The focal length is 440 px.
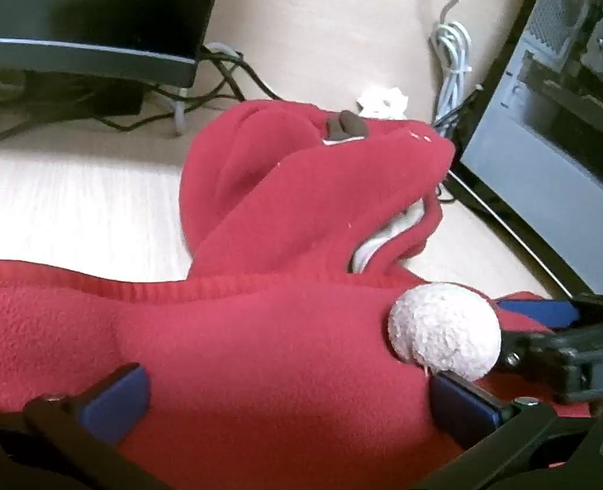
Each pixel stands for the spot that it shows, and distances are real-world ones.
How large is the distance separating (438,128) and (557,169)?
18.6cm

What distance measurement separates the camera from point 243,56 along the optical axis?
445 millimetres

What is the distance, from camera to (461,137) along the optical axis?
1.720 feet

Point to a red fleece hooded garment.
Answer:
[228,349]

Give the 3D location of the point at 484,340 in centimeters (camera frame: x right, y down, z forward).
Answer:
(6.3, 3.2, 14.3)

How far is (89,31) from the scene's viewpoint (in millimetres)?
208

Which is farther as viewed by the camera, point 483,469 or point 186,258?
point 186,258

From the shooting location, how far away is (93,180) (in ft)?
0.952

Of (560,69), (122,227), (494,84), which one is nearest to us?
(122,227)

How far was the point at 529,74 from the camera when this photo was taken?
0.439 metres

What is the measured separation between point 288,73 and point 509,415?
454 millimetres

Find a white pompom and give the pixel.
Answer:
[445,331]

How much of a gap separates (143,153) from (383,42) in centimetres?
31.6

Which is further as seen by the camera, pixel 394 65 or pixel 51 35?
pixel 394 65

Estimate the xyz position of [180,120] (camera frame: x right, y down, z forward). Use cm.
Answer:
(-11.0, -11.6, 39.1)

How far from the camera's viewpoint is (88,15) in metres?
0.203

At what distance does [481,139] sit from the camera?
49.7cm

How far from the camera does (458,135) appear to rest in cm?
52.9

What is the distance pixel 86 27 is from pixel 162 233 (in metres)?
0.134
